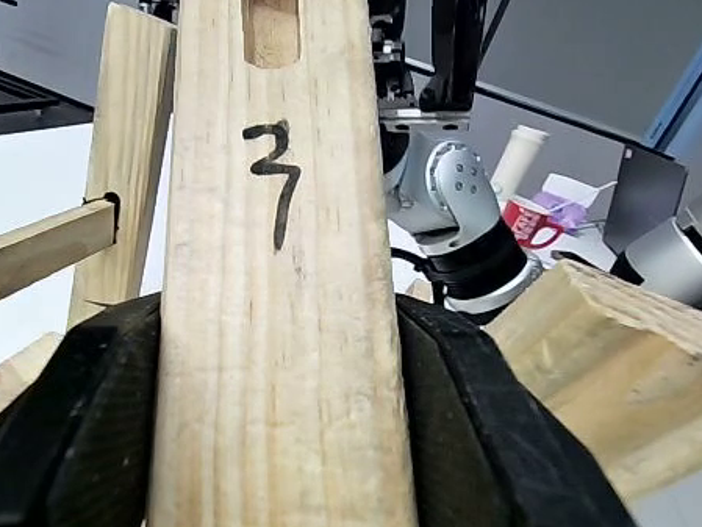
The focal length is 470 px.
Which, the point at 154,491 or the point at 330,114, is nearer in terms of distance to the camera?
the point at 154,491

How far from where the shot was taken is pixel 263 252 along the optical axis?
8.4cm

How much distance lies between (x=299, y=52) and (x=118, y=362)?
74 mm

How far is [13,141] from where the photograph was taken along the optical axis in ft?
1.977

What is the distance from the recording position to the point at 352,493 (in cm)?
7.2

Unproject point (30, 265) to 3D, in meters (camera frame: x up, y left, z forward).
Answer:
(-0.001, 0.134, 0.185)

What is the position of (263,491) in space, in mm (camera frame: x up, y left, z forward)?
(-35, 13, 71)

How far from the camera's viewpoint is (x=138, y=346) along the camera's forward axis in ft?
0.232

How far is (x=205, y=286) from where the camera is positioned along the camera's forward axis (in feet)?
0.266

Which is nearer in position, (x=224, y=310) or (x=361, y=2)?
(x=224, y=310)

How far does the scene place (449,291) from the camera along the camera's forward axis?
13.82 inches

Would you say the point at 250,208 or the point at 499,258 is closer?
the point at 250,208

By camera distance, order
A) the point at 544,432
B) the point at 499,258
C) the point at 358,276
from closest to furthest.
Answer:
1. the point at 544,432
2. the point at 358,276
3. the point at 499,258

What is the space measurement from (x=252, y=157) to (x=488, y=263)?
0.874 ft

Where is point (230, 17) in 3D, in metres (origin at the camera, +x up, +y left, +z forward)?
(0.053, 0.026, 0.100)

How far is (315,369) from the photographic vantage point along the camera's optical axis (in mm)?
78

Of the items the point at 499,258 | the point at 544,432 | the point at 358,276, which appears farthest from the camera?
the point at 499,258

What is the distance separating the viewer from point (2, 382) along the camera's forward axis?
266 mm

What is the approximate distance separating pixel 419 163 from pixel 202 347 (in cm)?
24.1

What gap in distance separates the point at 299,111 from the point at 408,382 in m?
0.056

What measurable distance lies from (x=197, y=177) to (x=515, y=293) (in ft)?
0.962

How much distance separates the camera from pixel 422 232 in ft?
1.066

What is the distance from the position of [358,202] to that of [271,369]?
35 mm
